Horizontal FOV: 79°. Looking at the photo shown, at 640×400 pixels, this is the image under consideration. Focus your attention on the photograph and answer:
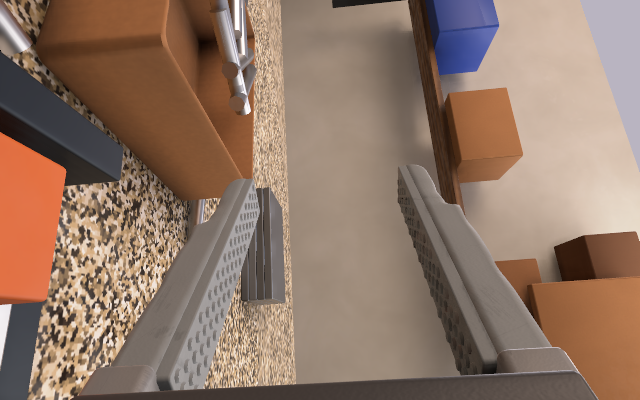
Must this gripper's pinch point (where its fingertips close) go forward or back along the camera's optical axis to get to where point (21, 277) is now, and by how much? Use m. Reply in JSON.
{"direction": "back", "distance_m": 0.021}

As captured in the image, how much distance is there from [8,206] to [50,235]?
23 mm

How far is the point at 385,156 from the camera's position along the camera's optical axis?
2122 mm

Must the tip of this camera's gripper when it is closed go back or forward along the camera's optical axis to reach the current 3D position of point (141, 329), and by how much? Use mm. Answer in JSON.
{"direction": "back", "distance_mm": 79}

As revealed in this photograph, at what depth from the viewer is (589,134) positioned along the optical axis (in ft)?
6.808

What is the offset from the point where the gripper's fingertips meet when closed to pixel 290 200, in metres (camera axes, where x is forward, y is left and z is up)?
(1.916, 0.162, -0.007)

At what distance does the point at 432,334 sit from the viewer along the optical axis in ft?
5.990

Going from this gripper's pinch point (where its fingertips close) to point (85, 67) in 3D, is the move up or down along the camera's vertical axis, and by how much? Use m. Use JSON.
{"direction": "up", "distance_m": 0.088}

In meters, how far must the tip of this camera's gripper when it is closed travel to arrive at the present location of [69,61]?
0.217

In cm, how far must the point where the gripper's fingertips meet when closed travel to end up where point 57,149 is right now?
13.2

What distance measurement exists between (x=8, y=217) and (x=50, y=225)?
2.1 cm

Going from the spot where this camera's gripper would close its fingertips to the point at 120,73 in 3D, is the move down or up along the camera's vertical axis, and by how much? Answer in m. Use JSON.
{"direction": "up", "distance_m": 0.086}

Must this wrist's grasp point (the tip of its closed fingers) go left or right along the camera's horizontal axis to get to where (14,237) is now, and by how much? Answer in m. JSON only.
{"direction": "left", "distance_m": 0.118}

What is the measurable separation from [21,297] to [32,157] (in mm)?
56

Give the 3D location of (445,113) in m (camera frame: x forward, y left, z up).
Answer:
(1.811, -0.588, 0.405)

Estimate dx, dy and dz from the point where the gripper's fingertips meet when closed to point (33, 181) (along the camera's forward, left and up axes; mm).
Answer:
(-11, 119, 3)

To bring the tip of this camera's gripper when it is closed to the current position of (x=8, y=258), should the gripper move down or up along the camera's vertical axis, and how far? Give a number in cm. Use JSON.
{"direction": "down", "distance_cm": 2.6}

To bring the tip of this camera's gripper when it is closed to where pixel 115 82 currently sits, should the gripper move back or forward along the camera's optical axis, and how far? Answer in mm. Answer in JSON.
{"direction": "forward", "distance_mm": 115}

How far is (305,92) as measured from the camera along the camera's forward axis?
2.285 m

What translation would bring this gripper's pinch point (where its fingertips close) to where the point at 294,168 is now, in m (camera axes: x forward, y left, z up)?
(1.972, 0.144, 0.170)
